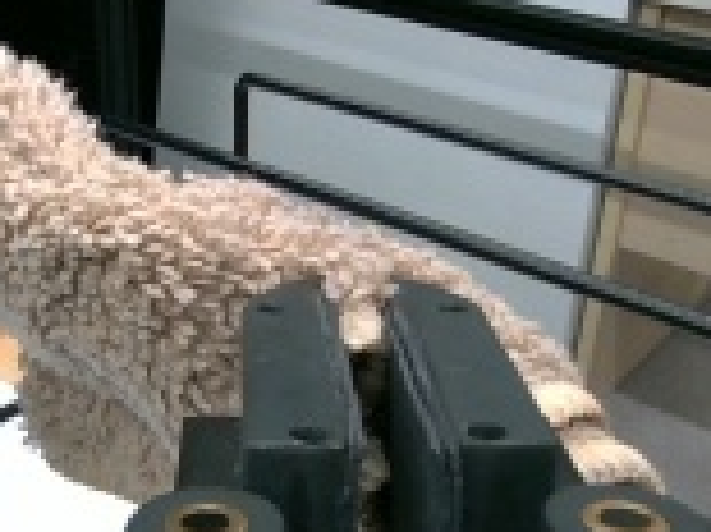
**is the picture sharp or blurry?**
a bit blurry and low-res

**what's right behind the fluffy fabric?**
there are thin black metal bars right behind it.

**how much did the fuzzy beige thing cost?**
i can't tell its price from the photo.

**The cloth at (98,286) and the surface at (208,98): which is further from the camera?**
The surface at (208,98)

